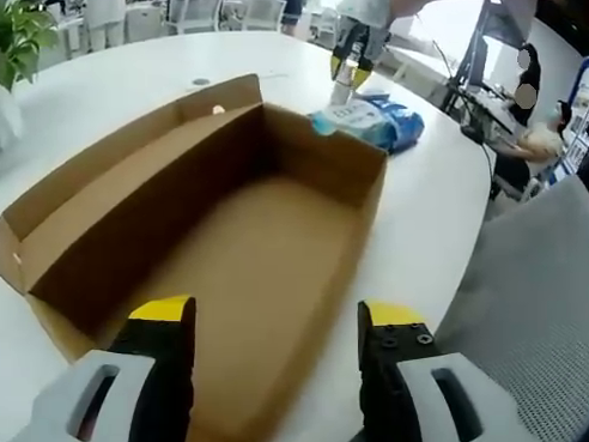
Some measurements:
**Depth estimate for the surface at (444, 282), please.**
27.4 centimetres

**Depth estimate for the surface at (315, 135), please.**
26.4 centimetres

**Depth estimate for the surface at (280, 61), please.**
66.0 centimetres

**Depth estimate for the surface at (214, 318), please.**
19.4 centimetres

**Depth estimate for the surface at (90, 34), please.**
133.0 centimetres

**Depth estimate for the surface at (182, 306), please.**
9.8 centimetres

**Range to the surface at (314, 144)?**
27.1 centimetres

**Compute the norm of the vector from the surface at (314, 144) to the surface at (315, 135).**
1.1 centimetres

